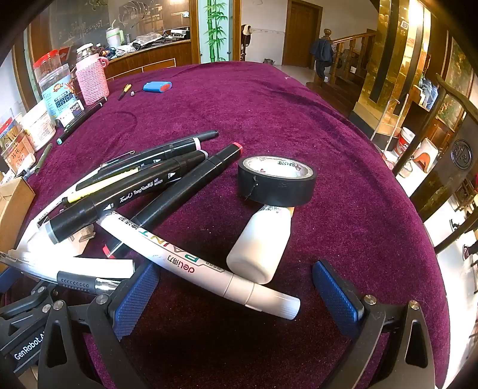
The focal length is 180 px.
(1) With y measured upward from the image's bottom edge, is the y of the white bottle @ (254, 257) greater than the y of the black tape roll?
Solution: no
(2) In image coordinates where y increases downward, which object has the bigger y value: the black tape roll or the white bottle @ (254, 257)?
Solution: the white bottle
